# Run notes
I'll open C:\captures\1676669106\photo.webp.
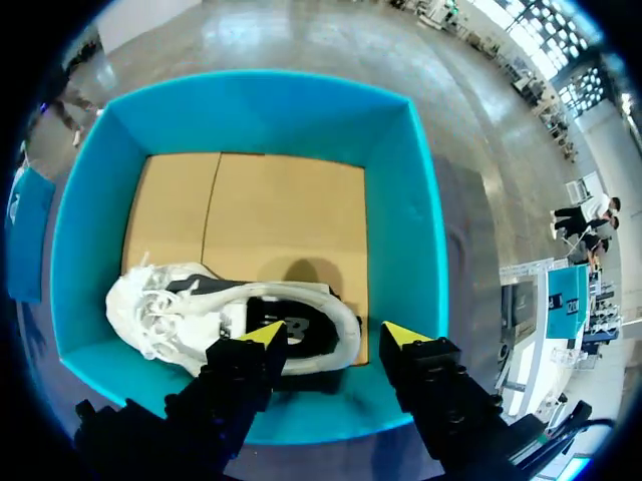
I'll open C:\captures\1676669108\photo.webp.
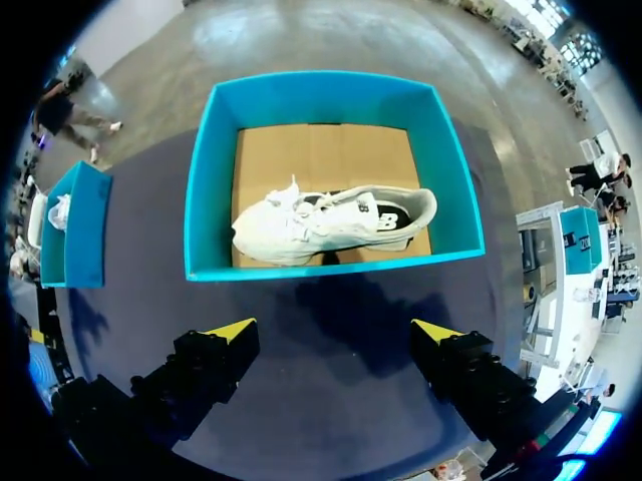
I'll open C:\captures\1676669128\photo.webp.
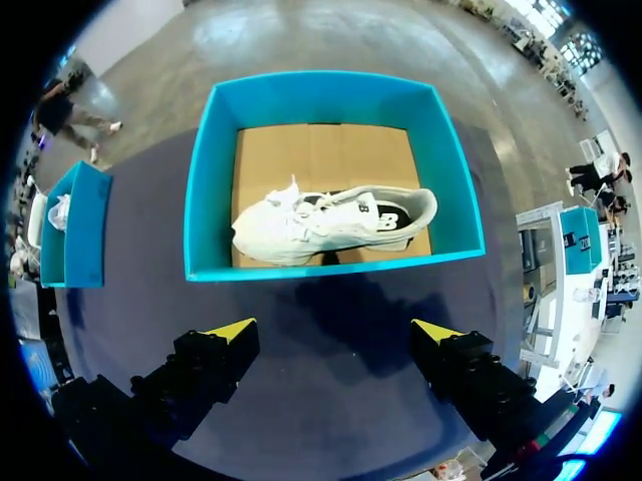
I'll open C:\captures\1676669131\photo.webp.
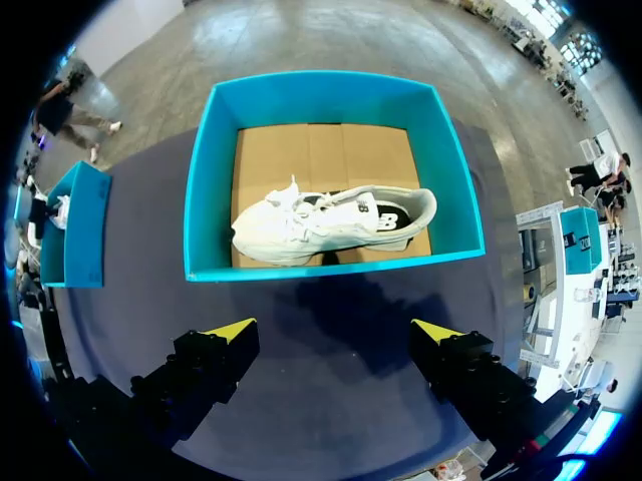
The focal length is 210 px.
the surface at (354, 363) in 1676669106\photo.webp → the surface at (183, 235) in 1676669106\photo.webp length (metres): 0.270
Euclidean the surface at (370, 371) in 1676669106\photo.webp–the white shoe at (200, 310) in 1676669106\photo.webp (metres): 0.195
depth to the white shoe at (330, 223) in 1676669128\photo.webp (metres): 0.247
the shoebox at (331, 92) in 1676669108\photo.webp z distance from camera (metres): 0.286
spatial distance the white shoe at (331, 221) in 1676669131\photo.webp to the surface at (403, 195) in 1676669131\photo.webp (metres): 0.116
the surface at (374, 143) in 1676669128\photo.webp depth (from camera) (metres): 0.377
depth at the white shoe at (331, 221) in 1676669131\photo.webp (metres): 0.248
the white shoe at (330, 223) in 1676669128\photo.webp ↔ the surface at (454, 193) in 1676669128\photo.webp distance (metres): 0.197
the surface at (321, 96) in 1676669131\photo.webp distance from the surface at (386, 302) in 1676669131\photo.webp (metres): 0.372
